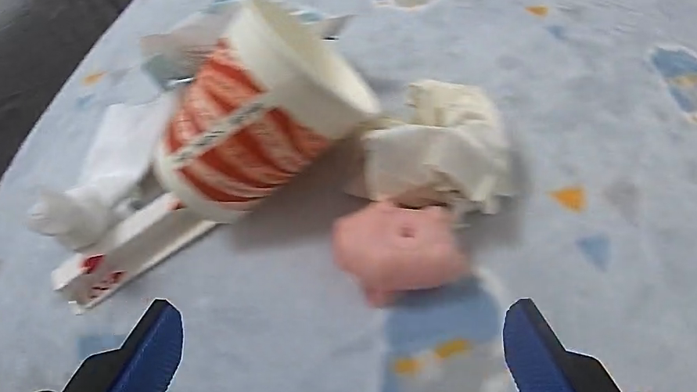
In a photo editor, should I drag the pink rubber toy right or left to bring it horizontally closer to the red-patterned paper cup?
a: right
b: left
b
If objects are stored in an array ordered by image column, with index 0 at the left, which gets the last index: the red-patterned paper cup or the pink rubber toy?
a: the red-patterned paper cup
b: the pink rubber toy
b
